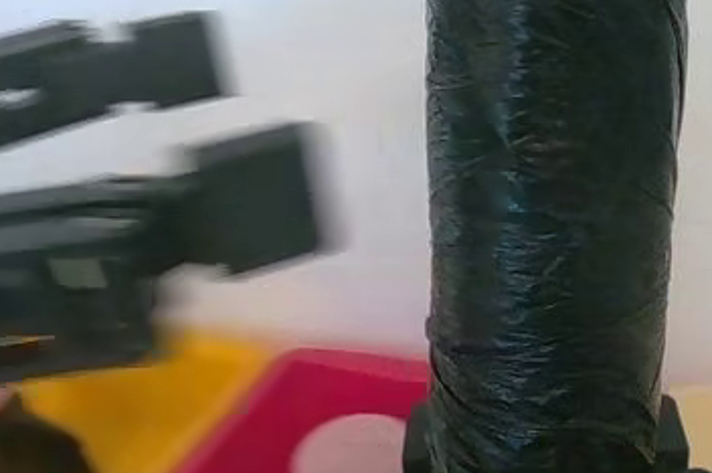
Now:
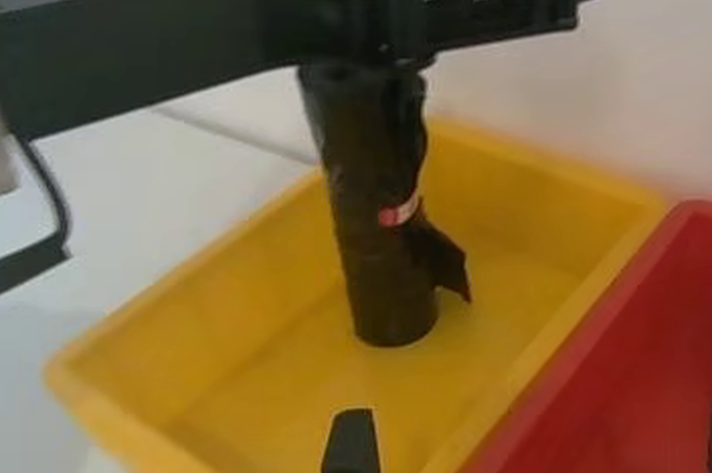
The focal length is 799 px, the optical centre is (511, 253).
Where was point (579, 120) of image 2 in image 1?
[197, 290]
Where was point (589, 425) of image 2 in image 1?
out of view
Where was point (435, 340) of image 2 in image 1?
out of view
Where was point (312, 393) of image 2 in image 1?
out of view
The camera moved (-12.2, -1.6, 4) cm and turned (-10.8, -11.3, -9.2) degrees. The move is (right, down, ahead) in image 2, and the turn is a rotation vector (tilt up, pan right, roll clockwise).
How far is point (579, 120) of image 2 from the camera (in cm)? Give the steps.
In image 1: (197, 290)
Lens distortion: small
Corrected for the turn = (197, 290) rotated by (10.8, 11.3, 9.2) degrees = (375, 104)
Parallax in x = 375 − 579 = -204 px
Pixels from centre = 375 − 511 = -136 px
Depth = (focal length × move right − pixels from centre × move ahead) ÷ parallax = (799 × (-12.2) − (-136) × 4) ÷ (-204) = (-9747.8 − (-544)) ÷ (-204) = -9203.8 ÷ (-204) = 45.1 cm
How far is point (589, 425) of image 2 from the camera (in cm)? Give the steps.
In image 1: out of view, so can't triangulate
Depth by eye ≈ 36.0 cm
